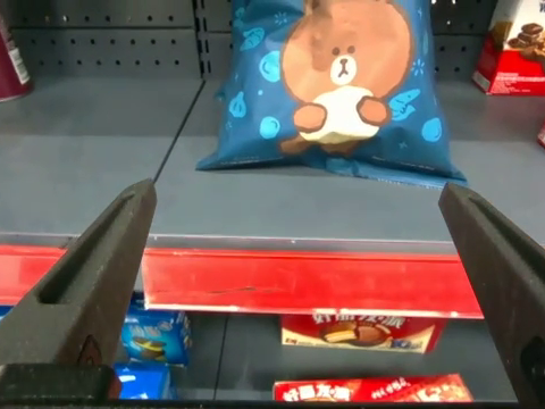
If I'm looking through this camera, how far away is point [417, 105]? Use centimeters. 24.7 centimetres.
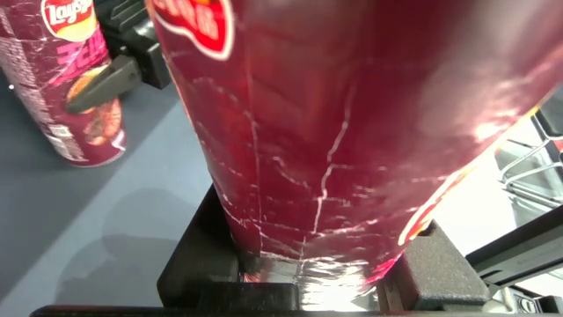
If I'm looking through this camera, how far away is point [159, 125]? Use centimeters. 37.3 centimetres.
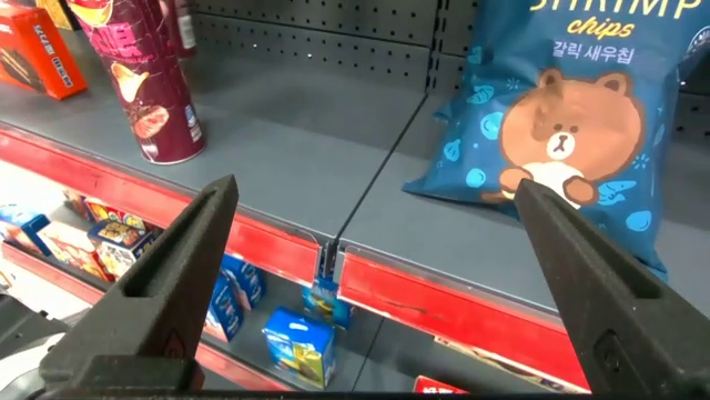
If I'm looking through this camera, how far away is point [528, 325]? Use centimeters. 25.2 centimetres.
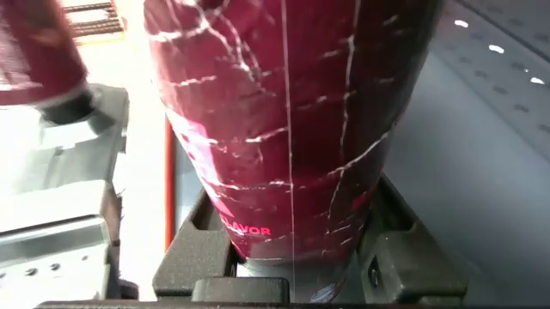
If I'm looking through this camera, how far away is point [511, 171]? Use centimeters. 22.5 centimetres.
